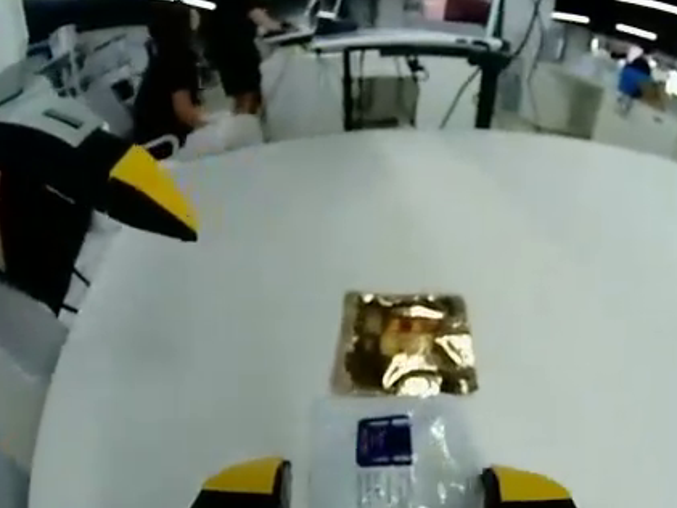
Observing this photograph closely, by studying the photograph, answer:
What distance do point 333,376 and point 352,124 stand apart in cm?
153.5

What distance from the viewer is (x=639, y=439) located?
0.092 metres

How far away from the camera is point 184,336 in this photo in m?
0.173

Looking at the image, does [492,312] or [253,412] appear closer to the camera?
[253,412]

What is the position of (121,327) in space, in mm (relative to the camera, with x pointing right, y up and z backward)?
(-143, -40, -183)

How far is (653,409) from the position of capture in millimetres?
101

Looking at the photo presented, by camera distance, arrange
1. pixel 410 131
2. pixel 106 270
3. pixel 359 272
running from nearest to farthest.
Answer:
pixel 359 272 → pixel 106 270 → pixel 410 131

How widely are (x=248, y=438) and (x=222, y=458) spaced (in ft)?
0.049

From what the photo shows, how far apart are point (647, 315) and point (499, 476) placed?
0.172 m

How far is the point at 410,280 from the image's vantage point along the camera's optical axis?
0.192 metres

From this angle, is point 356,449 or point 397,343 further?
point 397,343

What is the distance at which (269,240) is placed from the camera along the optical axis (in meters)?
0.236

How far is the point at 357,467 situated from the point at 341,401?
0.031 meters

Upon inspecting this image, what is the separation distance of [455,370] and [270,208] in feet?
0.639

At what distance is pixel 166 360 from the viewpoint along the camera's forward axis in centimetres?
16.0

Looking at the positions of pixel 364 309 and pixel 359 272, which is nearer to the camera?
pixel 364 309

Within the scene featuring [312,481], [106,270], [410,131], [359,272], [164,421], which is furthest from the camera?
[410,131]

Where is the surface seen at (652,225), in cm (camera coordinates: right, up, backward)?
(31.3, 4.5, -23.5)

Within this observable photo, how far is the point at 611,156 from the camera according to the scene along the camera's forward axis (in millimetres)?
389

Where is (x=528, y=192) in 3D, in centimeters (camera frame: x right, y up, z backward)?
(17.2, 6.4, -27.7)

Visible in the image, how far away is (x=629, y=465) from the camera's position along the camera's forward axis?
0.084m

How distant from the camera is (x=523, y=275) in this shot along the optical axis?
18.7 cm
